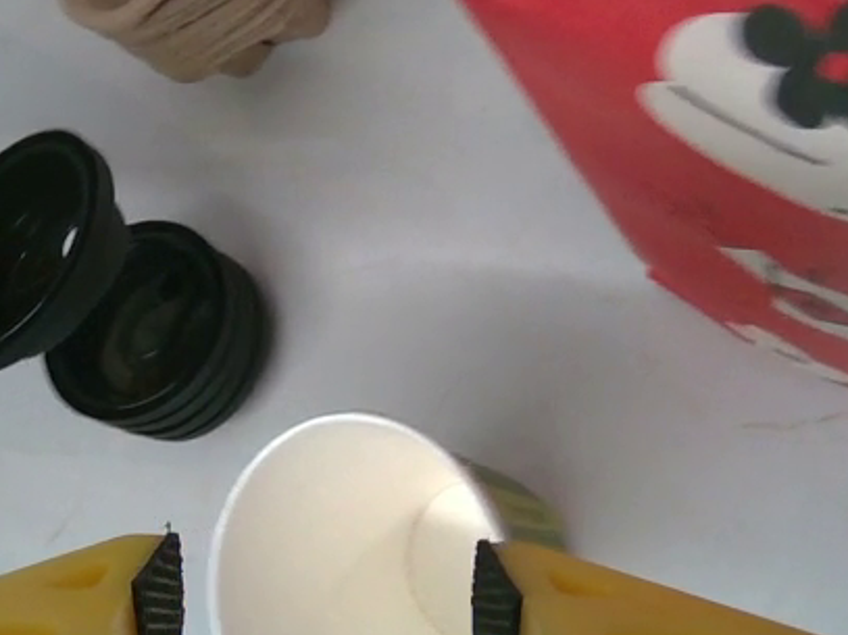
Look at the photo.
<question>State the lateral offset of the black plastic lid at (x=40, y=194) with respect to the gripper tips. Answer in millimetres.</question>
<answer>Roughly 105 millimetres to the left.</answer>
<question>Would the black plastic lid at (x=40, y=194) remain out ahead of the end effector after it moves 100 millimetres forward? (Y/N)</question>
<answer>Y</answer>
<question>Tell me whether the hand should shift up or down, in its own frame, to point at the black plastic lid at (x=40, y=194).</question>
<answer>The gripper should go down.</answer>
